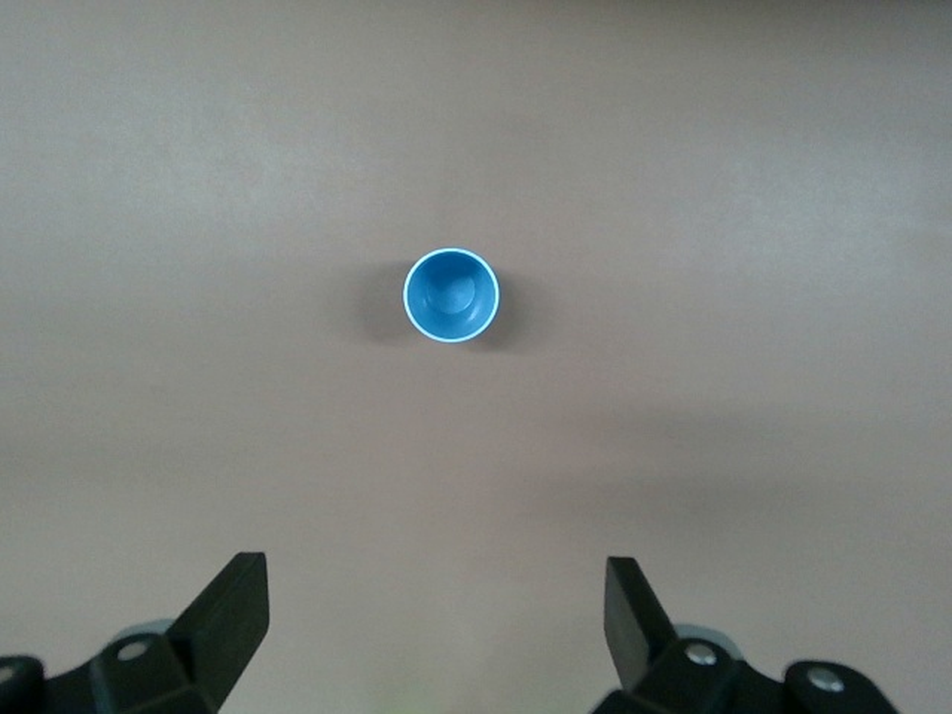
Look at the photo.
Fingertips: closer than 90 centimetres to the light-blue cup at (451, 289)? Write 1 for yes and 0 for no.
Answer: 1
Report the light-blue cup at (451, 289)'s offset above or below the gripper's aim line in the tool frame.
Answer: up: 8.1 centimetres
